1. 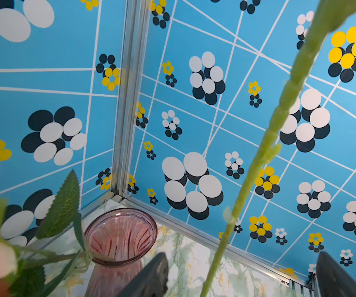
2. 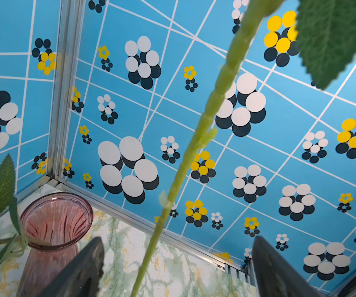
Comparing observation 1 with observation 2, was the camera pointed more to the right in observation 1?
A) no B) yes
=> A
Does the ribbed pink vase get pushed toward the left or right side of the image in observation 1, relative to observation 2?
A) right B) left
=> A
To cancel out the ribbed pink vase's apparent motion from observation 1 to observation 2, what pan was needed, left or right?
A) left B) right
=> A
